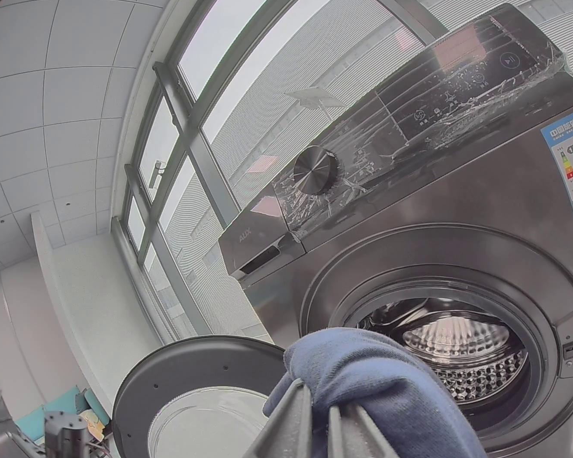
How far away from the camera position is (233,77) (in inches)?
55.02

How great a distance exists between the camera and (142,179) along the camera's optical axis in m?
2.72

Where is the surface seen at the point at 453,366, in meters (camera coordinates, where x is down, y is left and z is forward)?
(0.354, -0.434, 0.420)

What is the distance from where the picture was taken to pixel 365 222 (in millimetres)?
251

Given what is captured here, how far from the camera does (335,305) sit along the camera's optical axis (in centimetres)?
32.0

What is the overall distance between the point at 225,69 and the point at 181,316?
2796mm

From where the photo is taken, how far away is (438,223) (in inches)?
7.86

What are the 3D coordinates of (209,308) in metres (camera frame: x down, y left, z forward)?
(0.828, 0.843, 2.292)

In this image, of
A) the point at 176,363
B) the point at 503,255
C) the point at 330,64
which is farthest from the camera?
the point at 330,64

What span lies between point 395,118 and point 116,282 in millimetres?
4236

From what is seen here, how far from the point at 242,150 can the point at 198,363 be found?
1.38 m

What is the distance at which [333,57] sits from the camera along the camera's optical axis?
3.201ft

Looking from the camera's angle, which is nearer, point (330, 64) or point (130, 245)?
point (330, 64)

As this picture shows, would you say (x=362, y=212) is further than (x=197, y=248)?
No

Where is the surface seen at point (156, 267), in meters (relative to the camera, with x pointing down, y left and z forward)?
(0.499, 1.869, 3.000)

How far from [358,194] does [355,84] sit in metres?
0.96

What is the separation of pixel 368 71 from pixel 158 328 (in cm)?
393.9

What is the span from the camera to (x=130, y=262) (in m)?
3.33

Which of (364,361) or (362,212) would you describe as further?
(362,212)

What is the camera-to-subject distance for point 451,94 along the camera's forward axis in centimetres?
16.0

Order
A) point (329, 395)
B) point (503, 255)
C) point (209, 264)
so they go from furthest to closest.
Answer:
point (209, 264) > point (503, 255) > point (329, 395)

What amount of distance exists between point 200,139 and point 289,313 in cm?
166.1

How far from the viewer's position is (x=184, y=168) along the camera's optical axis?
6.463 ft
